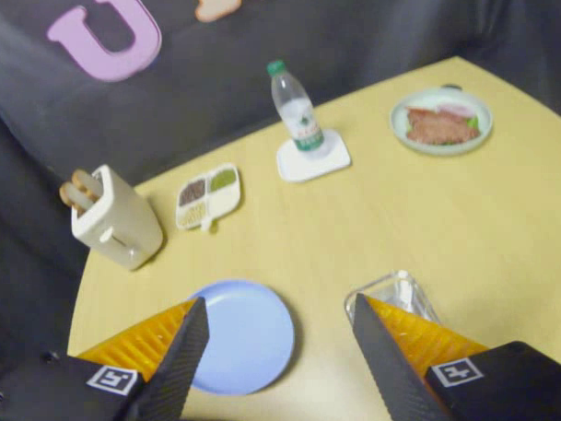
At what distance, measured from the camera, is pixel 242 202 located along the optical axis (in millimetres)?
590

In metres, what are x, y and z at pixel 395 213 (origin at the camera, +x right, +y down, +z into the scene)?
(0.172, 0.007, 0.430)

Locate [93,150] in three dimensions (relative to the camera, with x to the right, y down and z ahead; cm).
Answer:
(-58.6, -20.1, 79.6)

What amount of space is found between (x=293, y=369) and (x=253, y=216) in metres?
0.313

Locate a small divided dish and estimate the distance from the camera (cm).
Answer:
(209, 196), 61.8 cm

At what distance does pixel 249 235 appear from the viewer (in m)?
0.520

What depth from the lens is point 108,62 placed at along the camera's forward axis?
1.964 feet

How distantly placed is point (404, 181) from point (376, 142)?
13.5 cm

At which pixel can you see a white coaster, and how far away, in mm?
[312, 167], 559 mm

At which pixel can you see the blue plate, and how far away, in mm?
(246, 334), 384 mm

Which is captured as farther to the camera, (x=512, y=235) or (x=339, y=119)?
(x=339, y=119)

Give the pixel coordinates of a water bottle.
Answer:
(297, 109)

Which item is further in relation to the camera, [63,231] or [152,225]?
[63,231]

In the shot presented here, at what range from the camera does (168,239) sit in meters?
0.608

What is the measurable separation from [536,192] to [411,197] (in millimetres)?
210

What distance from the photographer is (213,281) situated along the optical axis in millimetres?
480

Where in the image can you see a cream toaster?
(114, 219)

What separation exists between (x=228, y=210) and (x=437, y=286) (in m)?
0.391

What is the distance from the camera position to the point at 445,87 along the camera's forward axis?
571mm

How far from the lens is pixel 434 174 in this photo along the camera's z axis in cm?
44.1

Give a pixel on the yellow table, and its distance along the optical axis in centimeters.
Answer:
(496,238), 32.7 centimeters

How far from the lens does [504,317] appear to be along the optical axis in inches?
10.20

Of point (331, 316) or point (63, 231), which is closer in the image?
point (331, 316)
